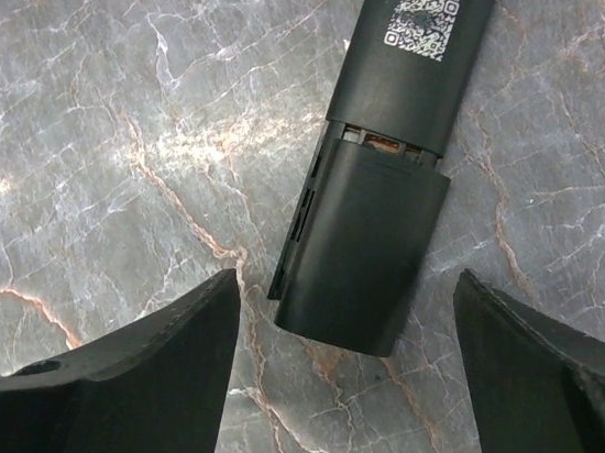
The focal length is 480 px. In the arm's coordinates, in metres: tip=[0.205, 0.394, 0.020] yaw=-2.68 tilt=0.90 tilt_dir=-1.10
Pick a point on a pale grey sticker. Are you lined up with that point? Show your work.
Pale grey sticker: at (420, 25)
Going straight down, the gripper lands at: (346, 278)
Error right in the image ≈ 0.023 m
Error up in the image ≈ 0.078 m
Image right, in the arm's axes = (cos(yaw), sin(yaw)) = (cos(-2.68), sin(-2.68)) = (-0.895, -0.445)
Image up, in the arm's axes = (-sin(yaw), cos(yaw)) = (0.445, -0.895)
Move = error right * image right + error up * image up = 0.023 * (-0.895, -0.445) + 0.078 * (0.445, -0.895) = (0.014, -0.080) m
Target = tip + move = (0.205, 0.394) + (0.014, -0.080) = (0.219, 0.314) m
Distance to move = sqrt(0.014^2 + (-0.080)^2) = 0.081 m
Lined up (within 0.02 m)? 0.081 >= 0.02, so no
